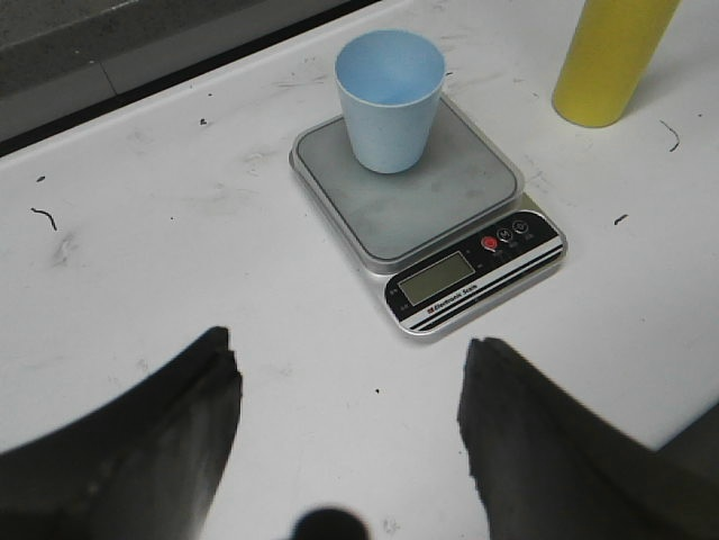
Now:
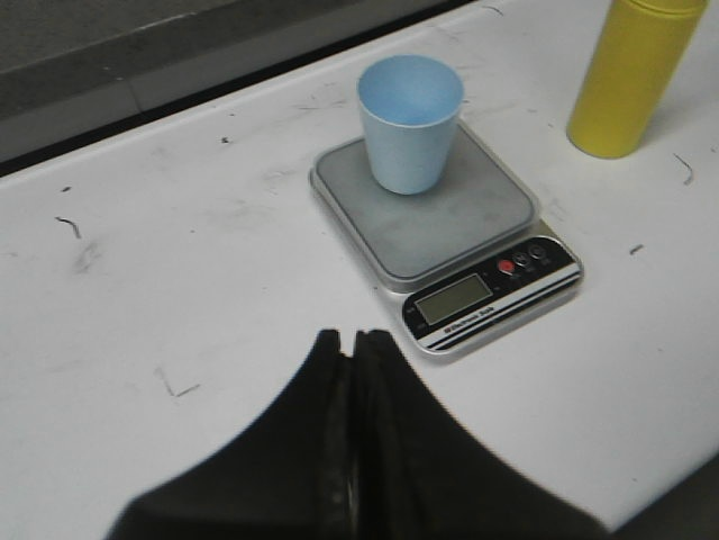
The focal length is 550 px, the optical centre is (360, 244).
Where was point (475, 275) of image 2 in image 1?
[458, 253]
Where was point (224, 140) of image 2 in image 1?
[202, 121]
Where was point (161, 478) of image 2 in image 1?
hidden
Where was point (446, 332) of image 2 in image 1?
[429, 312]
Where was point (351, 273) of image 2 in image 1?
[334, 255]
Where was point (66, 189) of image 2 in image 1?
[41, 179]
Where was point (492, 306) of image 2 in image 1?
[475, 284]
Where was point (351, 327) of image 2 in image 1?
[335, 310]
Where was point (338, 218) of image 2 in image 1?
[320, 200]
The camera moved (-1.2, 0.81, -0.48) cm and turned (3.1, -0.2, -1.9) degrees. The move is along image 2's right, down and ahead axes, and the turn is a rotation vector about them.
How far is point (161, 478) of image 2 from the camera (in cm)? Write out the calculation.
Match in image 1: hidden, so can't triangulate
Depth by eye ≈ 35.2 cm
